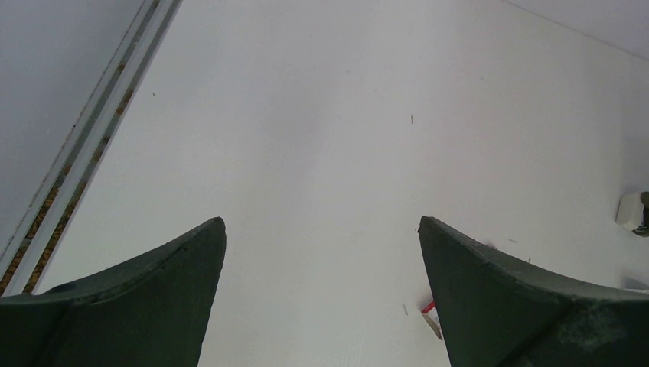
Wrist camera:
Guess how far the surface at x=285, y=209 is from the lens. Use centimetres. 39.3 cm or so.
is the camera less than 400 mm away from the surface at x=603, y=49 No.
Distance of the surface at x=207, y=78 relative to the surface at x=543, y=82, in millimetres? They're about 525 mm apart.
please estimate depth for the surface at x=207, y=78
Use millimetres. The depth is 415 mm.
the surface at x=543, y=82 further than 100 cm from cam No.
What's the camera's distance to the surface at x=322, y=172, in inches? The surface at x=322, y=172 sits about 16.4 in away.
